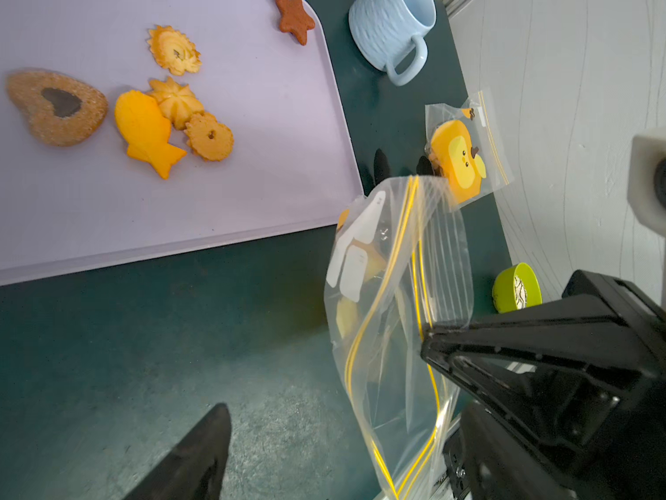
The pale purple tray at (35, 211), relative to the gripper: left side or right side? Left
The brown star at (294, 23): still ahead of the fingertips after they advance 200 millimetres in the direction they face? Yes
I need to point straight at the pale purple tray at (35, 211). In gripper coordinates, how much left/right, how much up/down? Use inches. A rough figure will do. 8 inches to the left and 1 inch up
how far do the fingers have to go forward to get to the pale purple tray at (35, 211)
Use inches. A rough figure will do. 5 inches
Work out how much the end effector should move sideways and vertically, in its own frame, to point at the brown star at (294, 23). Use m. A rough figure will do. 0.06 metres to the left; 0.16 metres up
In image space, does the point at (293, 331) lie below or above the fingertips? Above
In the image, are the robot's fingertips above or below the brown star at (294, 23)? Below
